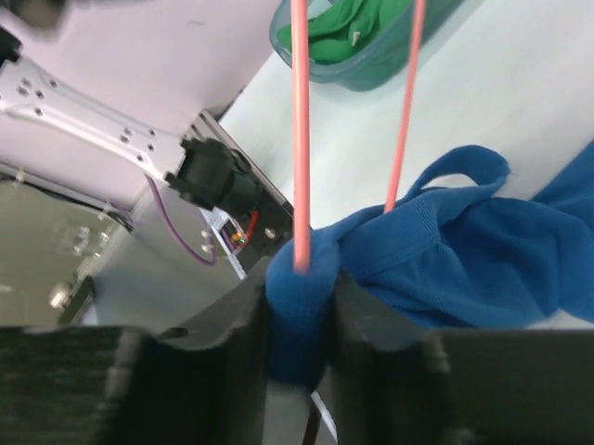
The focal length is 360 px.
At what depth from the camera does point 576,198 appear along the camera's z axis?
293 mm

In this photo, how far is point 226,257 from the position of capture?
568 millimetres

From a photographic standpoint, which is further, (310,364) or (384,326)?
(310,364)

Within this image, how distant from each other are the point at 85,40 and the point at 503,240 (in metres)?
0.69

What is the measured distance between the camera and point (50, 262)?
0.80m

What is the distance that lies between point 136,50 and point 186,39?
92 millimetres

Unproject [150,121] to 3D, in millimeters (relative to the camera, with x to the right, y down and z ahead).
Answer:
(-308, -211, 739)

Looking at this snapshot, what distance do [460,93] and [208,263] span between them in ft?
1.43

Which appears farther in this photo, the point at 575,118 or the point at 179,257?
the point at 179,257

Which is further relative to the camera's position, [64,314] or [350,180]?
[64,314]

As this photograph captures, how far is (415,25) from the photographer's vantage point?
0.42 m

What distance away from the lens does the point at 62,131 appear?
0.40 m

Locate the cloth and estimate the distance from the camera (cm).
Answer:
(483,250), 31.8 cm

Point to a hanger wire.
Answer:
[300,130]

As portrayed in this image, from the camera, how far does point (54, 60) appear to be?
0.60m

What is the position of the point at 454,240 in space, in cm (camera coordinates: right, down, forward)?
(14.2, 1.5, 33.5)

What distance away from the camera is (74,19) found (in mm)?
579

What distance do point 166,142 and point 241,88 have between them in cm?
38.2

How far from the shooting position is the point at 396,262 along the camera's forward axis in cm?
18.3
